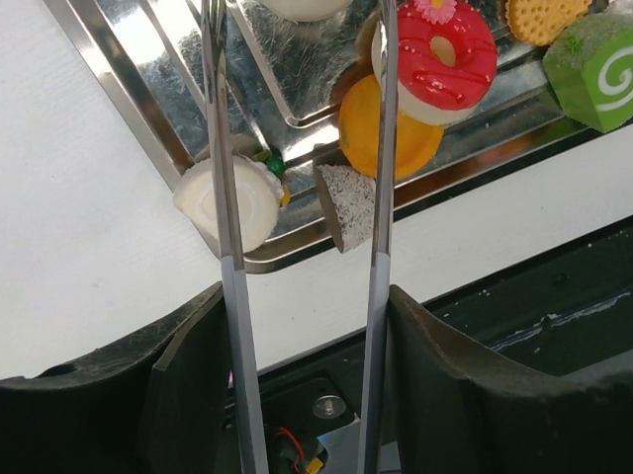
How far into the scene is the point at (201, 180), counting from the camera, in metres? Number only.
0.246
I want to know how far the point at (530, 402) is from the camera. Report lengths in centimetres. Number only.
4.3
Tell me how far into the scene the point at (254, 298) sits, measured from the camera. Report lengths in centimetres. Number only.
33.6
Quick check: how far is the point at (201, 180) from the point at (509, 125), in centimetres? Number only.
19.9
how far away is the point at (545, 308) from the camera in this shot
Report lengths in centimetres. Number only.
35.6
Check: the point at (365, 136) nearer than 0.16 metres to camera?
no
